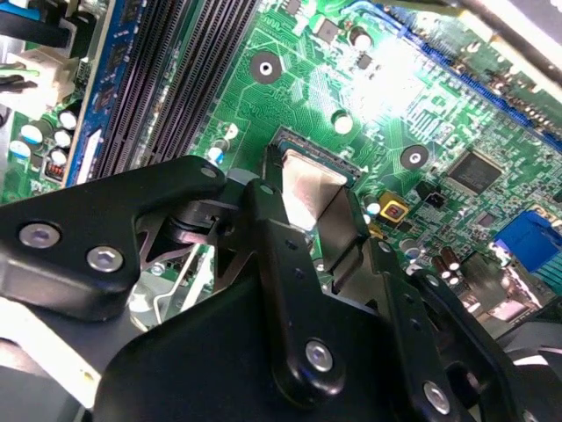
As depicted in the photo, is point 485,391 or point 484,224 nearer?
point 485,391

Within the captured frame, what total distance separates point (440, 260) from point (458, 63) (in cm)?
10.9

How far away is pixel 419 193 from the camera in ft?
0.515

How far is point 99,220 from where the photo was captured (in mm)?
75

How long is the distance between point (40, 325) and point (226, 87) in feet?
0.339

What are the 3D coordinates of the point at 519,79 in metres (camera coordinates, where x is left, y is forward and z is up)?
(-0.052, 0.074, 0.028)

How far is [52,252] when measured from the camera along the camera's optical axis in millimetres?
63

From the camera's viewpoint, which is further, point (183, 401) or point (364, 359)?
point (364, 359)

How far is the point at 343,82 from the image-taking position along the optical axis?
0.135m

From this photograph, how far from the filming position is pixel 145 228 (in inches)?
3.69

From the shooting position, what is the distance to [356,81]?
5.32 inches

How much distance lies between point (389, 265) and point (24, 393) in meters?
0.231

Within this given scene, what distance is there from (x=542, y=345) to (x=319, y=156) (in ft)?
0.377

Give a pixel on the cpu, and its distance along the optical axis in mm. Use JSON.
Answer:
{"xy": [306, 184], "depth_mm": 156}

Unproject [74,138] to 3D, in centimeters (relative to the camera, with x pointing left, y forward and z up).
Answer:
(6.7, 11.2, 2.3)

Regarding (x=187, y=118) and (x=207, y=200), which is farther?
(x=187, y=118)

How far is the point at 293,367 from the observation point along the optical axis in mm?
61

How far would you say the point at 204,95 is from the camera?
0.135 meters
